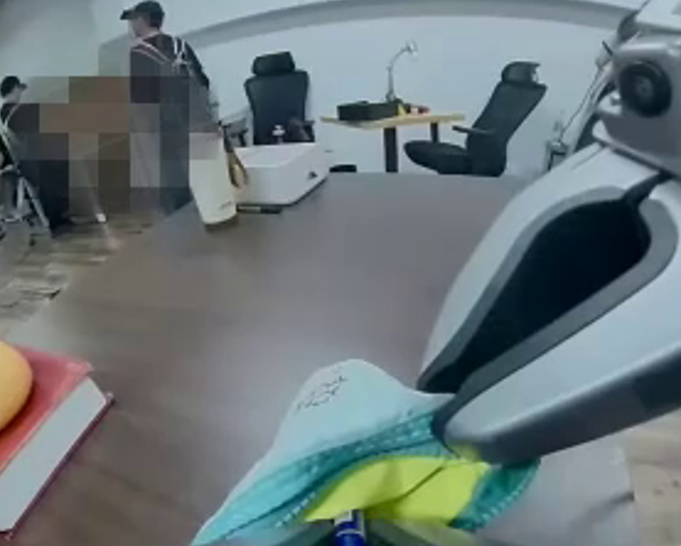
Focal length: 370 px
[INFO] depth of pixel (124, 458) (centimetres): 27.5
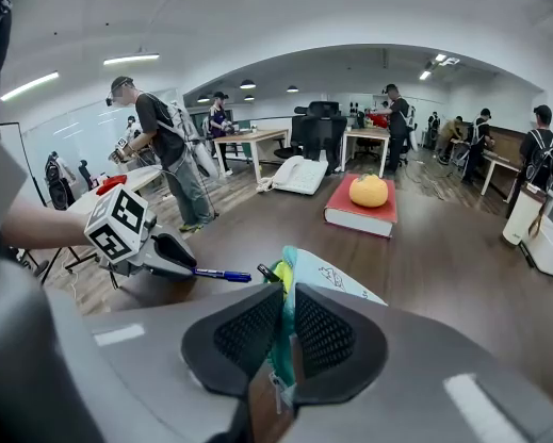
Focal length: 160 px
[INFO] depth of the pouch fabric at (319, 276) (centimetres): 12.8
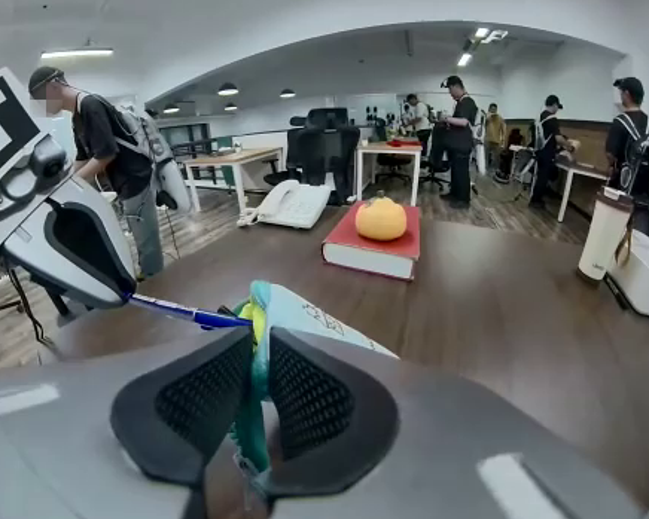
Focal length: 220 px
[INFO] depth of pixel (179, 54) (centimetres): 235.0
